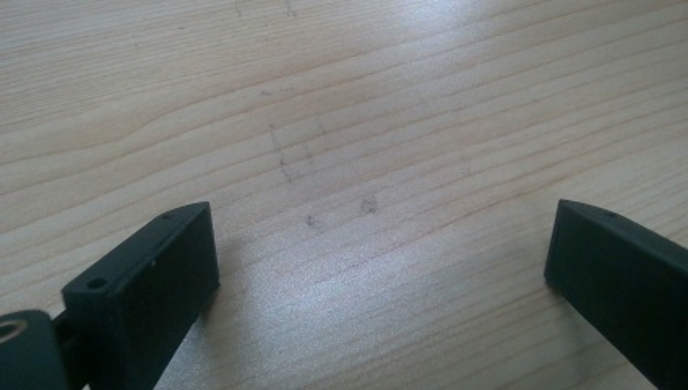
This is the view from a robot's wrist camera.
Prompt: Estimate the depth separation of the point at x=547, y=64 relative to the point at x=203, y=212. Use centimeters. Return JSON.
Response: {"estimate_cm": 5.5}

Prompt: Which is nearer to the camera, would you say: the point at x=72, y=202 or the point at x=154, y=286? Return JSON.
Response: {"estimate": "point at x=154, y=286"}

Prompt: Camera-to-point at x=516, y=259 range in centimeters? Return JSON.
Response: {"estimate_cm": 10.4}

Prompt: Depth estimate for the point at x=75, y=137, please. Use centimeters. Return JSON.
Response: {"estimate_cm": 12.0}

